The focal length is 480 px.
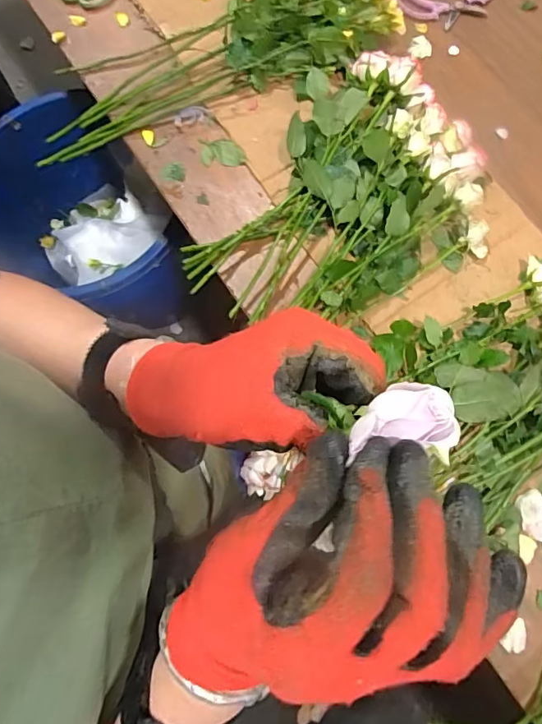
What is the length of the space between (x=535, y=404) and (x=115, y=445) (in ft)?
1.591

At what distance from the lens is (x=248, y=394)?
0.250 metres

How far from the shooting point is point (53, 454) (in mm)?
296

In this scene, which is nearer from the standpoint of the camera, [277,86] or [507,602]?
[507,602]

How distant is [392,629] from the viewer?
0.583 feet

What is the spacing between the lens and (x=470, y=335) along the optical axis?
629 millimetres

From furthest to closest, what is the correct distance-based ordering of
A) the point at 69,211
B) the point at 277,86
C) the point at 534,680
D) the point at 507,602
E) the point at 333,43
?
the point at 69,211 > the point at 277,86 > the point at 333,43 > the point at 534,680 > the point at 507,602

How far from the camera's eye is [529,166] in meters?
0.680

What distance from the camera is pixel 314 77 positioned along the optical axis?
0.730 m

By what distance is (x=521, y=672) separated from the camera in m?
0.577

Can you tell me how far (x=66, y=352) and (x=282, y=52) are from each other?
64.4cm

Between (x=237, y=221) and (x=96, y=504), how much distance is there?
19.65 inches

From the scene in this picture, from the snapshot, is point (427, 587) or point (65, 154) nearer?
point (427, 587)

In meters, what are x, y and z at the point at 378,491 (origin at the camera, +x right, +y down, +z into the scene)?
(0.042, 0.047, 0.185)

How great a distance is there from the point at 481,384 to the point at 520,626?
0.293 meters

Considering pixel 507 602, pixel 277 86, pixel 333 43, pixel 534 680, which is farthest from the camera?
pixel 277 86

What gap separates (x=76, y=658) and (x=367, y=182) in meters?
0.596

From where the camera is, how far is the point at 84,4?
829 mm

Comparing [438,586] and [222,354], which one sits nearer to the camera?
[438,586]

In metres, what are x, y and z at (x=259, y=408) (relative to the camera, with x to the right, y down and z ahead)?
(-0.004, 0.021, 0.248)

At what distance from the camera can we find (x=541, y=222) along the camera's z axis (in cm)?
65.7

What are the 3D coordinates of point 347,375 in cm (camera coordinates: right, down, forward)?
(4.0, 0.5, 24.5)

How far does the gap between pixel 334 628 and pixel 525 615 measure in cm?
55.5
